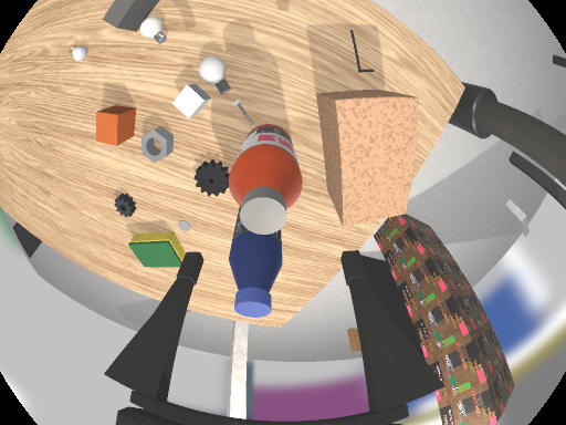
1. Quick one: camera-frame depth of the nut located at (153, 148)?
Roughly 21.9 cm from the viewpoint.
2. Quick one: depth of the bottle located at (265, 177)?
Roughly 13.5 cm from the viewpoint.
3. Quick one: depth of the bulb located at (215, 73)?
Roughly 16.1 cm from the viewpoint.
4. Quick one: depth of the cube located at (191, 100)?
Roughly 17.4 cm from the viewpoint.
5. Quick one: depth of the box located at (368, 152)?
Roughly 16.3 cm from the viewpoint.
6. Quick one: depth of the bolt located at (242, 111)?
Roughly 20.4 cm from the viewpoint.
